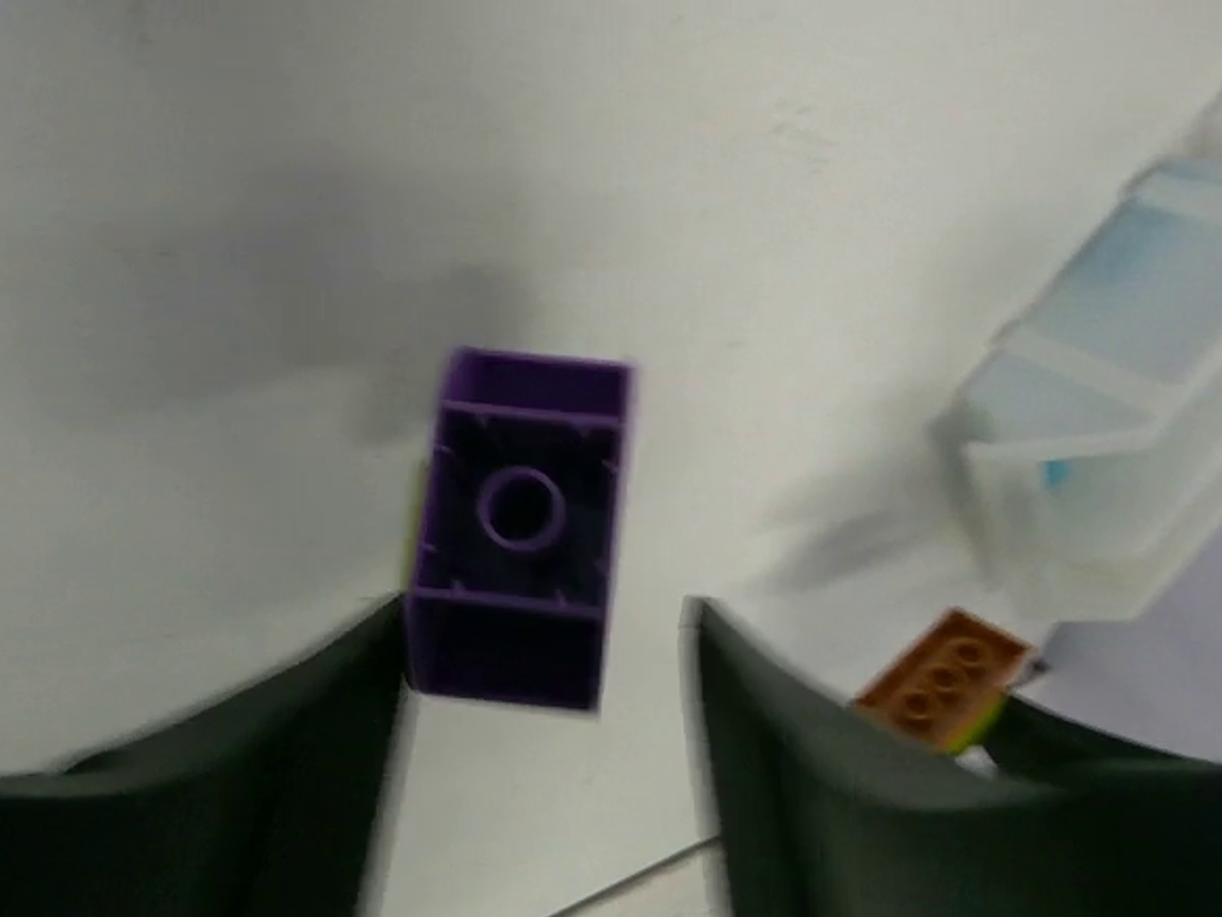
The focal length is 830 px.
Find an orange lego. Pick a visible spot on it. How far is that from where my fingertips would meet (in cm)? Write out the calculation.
Where the fingertips would meet: pixel (549, 608), depth ≈ 14.9 cm
Orange lego: pixel (943, 693), depth ≈ 28.1 cm
Forward = object depth - fingertip depth = 28.1 - 14.9 = 13.2 cm
Right of the fingertips ≈ 13.0 cm
Down from the fingertips ≈ 4.5 cm
Distance = sqrt(forward^2 + right^2 + down^2) = sqrt(13.2^2 + 13.0^2 + 4.5^2) = 19.1 cm
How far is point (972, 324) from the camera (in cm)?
35.1
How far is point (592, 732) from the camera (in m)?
0.351
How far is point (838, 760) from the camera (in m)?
0.077
